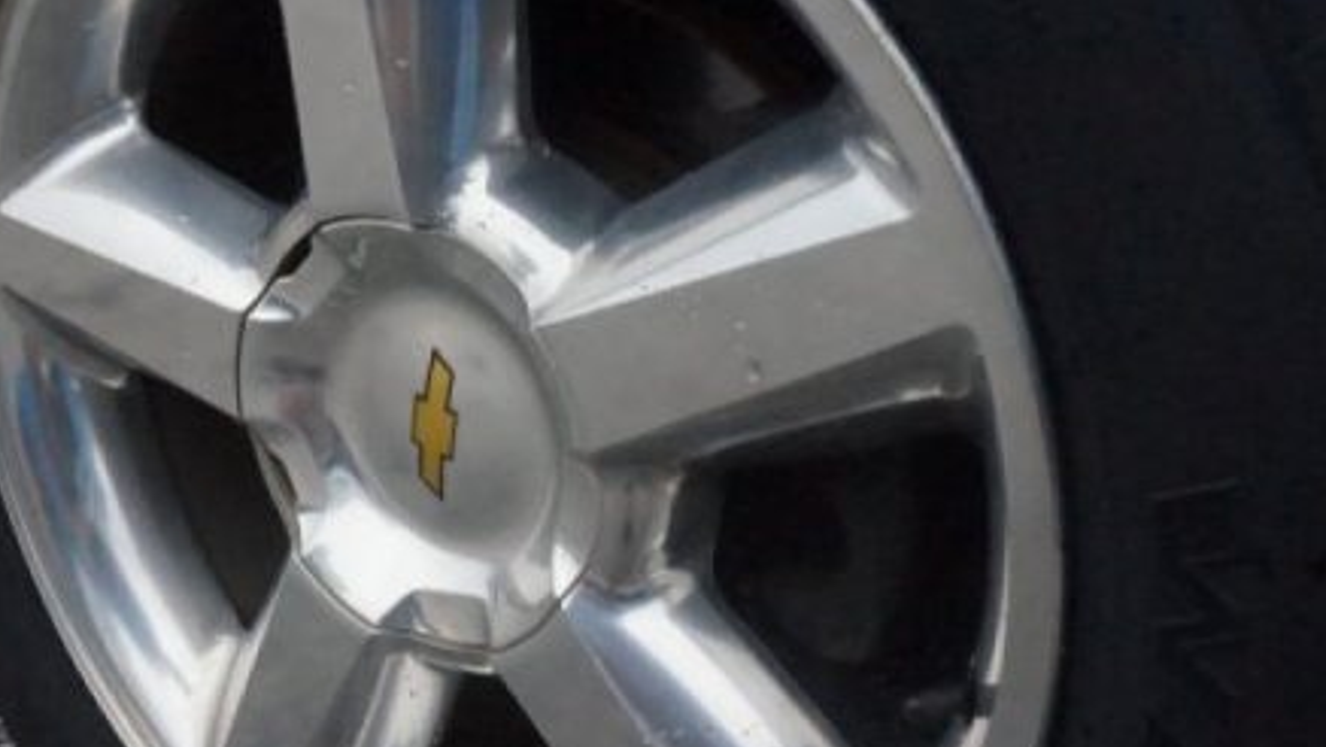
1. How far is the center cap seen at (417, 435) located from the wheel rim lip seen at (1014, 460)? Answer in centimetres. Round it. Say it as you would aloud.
thirty centimetres
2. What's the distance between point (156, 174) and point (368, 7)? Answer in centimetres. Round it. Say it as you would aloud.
seventeen centimetres
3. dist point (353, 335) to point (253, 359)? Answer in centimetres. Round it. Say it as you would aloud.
five centimetres
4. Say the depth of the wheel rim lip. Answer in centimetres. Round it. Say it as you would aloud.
one hundred twenty-three centimetres
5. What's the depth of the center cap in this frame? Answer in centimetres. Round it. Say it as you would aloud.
one hundred forty-five centimetres
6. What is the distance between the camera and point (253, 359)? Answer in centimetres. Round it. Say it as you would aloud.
one hundred forty-eight centimetres
